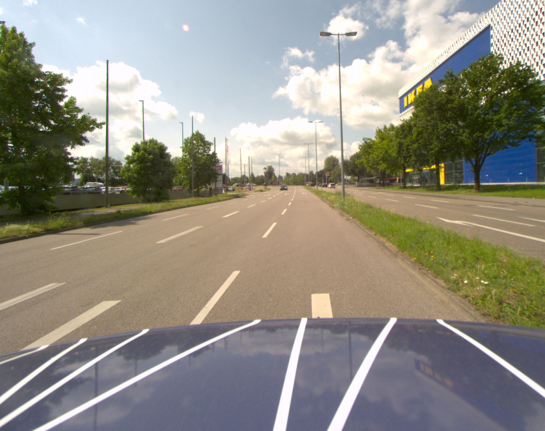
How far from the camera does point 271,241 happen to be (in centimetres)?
800

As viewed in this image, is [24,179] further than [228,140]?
No

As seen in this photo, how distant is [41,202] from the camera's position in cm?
1705

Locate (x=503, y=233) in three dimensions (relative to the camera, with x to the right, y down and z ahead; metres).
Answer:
(6.76, 0.56, 7.00)

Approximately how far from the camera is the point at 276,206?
20.2 meters

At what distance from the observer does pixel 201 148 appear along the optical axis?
41965 mm

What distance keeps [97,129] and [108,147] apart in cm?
430

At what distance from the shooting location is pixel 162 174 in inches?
1138

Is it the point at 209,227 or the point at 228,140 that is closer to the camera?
the point at 209,227

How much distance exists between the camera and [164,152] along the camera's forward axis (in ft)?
94.0

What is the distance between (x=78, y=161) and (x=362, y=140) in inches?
2198

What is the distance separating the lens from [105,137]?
2128 centimetres

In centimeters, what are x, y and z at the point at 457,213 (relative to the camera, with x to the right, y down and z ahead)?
(901, -8, 1184)

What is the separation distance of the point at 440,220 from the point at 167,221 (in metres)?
12.8

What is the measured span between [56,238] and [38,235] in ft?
2.12

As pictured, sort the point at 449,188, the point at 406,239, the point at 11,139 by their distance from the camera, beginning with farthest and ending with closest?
the point at 449,188
the point at 11,139
the point at 406,239

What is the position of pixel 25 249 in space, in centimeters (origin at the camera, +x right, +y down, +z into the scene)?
(-749, 95, 938)

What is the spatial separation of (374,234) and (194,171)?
33989 mm

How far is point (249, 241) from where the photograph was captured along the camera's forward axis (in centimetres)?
826

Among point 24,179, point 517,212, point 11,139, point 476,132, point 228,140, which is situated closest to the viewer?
point 517,212

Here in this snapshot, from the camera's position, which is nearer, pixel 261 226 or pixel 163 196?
pixel 261 226

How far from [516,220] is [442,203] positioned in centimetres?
866

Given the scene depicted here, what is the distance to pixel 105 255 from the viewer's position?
782cm
